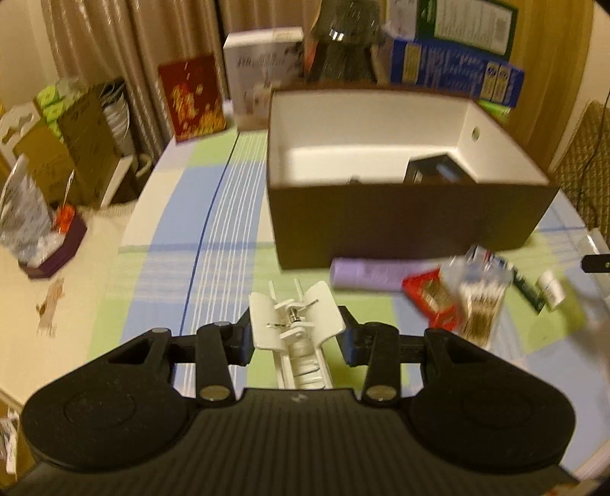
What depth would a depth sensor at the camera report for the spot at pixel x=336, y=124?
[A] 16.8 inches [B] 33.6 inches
[A] 16.8 inches
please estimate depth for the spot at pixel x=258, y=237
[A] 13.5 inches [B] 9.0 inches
[A] 13.5 inches
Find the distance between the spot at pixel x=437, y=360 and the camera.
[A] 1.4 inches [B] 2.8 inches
[B] 2.8 inches
